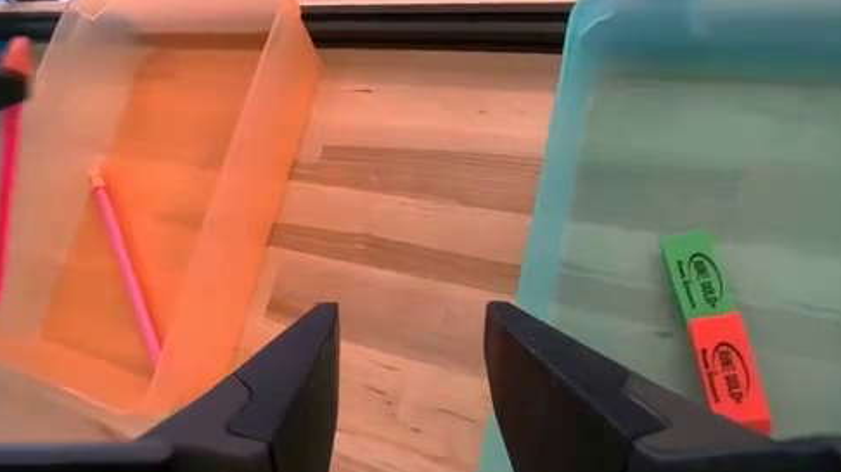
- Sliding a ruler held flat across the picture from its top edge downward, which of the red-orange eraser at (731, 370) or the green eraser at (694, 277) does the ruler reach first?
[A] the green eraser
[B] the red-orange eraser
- [A] the green eraser
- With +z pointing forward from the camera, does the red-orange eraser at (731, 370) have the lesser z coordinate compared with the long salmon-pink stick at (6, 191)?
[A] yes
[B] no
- [A] yes
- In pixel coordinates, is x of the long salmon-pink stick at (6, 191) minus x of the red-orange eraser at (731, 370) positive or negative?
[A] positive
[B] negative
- [B] negative
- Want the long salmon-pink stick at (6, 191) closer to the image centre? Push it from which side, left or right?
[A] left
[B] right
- [A] left
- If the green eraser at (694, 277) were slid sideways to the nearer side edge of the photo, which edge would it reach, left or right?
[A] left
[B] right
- [B] right
